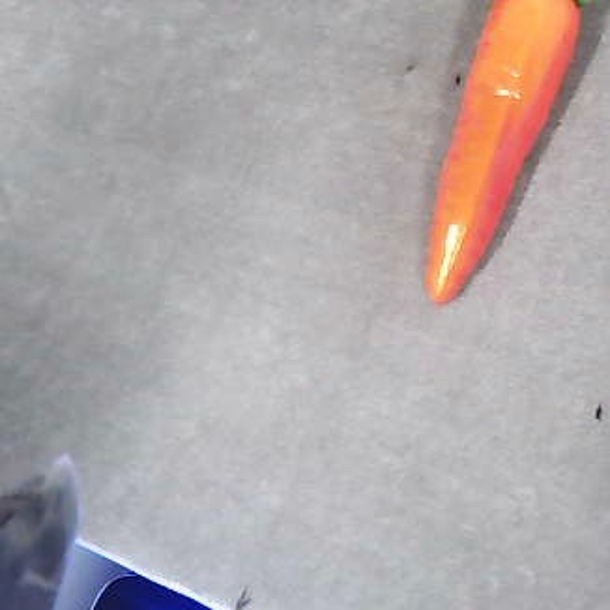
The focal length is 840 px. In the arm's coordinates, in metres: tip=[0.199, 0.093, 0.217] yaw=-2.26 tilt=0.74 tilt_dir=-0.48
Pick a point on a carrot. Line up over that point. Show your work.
Carrot: at (502, 113)
Going straight down, the gripper lands at: (468, 576)
Gap right in the image ≈ 0.022 m
Gap up in the image ≈ 0.180 m
Image right, in the arm's axes = (cos(yaw), sin(yaw)) = (cos(-2.26), sin(-2.26)) = (-0.636, -0.772)
Image up, in the arm's axes = (-sin(yaw), cos(yaw)) = (0.772, -0.636)
Move = gap right × image right + gap up × image up = 0.022 × (-0.636, -0.772) + 0.180 × (0.772, -0.636) = (0.125, -0.131) m
Goal = tip + move = (0.199, 0.093) + (0.125, -0.131) = (0.324, -0.038) m
Length of the move = √(0.125² + (-0.131)²) = 0.181 m
Already lined up (within 0.02 m)? 0.181 ≥ 0.02, so no
